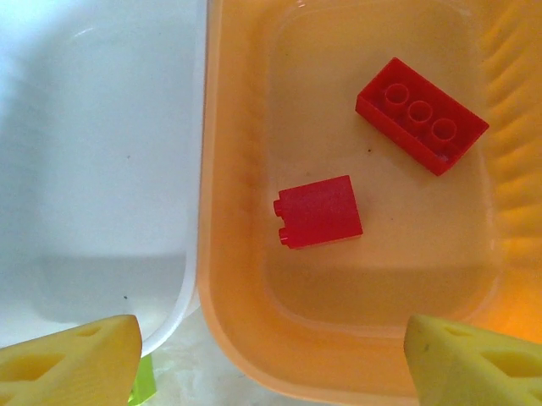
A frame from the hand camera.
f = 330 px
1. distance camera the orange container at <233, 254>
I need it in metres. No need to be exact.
0.17
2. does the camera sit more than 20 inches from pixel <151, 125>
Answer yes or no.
No
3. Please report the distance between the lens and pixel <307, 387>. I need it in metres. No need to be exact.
0.13
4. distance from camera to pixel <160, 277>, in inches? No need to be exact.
9
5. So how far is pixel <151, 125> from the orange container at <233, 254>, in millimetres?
124
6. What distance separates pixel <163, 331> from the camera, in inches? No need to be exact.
6
